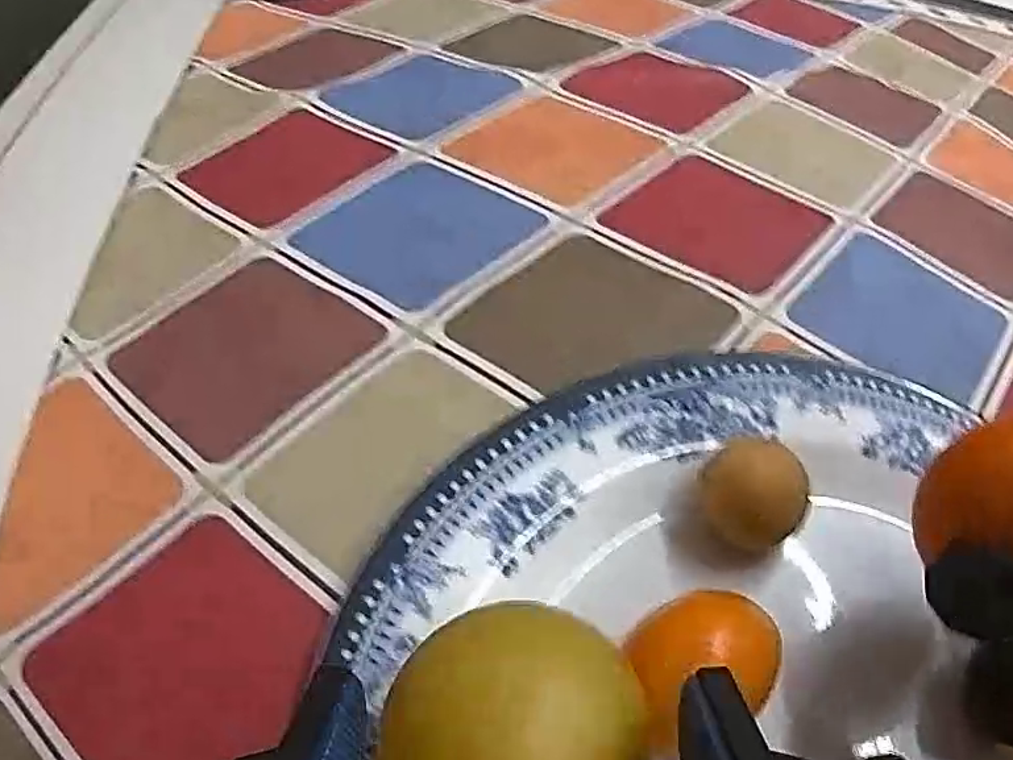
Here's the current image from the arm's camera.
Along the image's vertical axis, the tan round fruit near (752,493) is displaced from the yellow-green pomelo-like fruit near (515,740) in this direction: up.
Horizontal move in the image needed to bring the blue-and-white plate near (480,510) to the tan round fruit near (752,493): right.
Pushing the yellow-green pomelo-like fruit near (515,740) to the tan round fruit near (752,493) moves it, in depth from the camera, farther
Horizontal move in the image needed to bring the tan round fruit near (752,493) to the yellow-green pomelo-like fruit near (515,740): left.
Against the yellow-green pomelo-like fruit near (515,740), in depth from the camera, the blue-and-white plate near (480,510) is farther.
